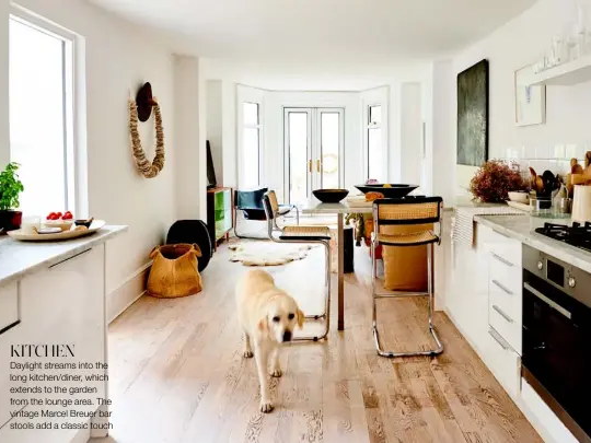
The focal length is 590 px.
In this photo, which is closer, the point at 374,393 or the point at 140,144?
the point at 374,393

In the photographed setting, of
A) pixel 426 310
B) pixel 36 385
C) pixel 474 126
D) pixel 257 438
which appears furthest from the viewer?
pixel 474 126

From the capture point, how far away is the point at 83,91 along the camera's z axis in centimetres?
408

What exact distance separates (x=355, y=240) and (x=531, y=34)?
3.36m

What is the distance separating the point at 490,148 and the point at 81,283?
4116 mm

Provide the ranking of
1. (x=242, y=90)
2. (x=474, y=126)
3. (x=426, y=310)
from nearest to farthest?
(x=426, y=310) < (x=474, y=126) < (x=242, y=90)

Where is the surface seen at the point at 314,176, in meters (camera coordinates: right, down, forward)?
(0.35, -0.82, 10.77)

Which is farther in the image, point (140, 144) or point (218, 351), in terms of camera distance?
point (140, 144)

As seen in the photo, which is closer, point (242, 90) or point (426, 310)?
point (426, 310)

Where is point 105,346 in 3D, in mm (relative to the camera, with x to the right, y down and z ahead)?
(-847, 557, 2622)

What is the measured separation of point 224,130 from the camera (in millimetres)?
8702

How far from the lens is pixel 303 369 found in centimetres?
348

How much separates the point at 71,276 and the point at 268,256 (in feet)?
17.3

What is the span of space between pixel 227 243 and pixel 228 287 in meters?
2.88

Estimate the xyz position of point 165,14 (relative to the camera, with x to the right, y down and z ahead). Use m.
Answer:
(-1.00, -1.59, 4.53)

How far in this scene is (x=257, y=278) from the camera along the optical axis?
3434 mm

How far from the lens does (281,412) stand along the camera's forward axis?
288cm

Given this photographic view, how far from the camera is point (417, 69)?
7803 millimetres

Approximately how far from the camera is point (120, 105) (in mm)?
4777

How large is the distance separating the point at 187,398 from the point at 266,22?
3.12 m

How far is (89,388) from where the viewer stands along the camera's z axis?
93.9 inches

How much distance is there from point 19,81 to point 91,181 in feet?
3.01

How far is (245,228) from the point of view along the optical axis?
30.7ft
